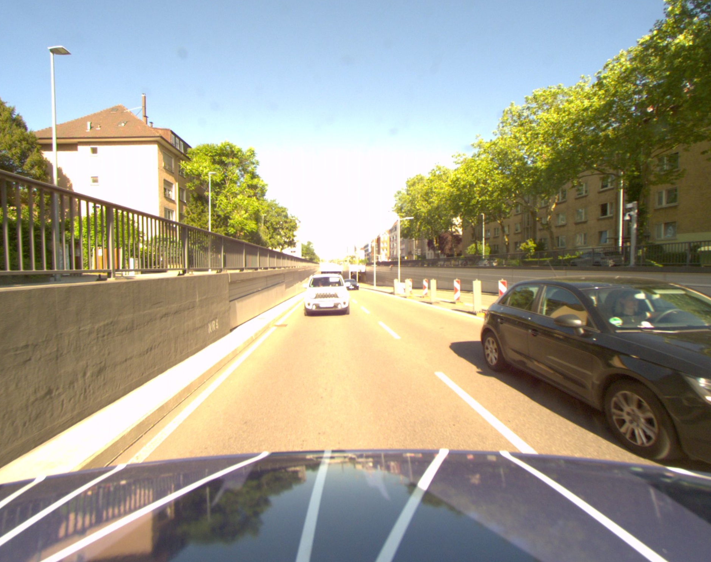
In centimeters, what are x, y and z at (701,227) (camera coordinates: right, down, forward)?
(2568, -405, 2797)

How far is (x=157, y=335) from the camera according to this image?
4762mm

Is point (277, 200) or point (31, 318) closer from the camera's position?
point (31, 318)

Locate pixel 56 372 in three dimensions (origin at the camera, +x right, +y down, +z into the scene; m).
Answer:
(-2.77, 0.84, 2.96)

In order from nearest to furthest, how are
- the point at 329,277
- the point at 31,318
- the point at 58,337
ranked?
the point at 31,318
the point at 58,337
the point at 329,277

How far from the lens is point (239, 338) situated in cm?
845

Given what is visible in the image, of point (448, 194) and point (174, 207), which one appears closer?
point (174, 207)

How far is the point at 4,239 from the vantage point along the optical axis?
2.76 m

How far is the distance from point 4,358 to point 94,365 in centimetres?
104

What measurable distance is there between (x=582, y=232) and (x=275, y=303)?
124ft

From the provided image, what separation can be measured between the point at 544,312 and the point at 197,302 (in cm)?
567

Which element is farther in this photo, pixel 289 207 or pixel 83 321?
pixel 289 207

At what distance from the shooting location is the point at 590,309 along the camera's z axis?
14.7 feet

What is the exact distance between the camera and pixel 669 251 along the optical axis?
30.4m

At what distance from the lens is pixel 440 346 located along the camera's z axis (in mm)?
7907

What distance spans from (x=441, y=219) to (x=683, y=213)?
3343cm

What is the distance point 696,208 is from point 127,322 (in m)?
37.9

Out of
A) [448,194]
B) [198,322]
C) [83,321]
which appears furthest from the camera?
[448,194]

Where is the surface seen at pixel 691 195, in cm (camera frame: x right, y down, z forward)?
(2560, -659, 2861)

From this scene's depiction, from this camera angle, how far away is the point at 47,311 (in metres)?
2.85

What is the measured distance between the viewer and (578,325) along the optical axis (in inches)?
201

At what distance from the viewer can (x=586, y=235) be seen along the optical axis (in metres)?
39.7

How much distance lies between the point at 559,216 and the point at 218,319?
46.8 meters
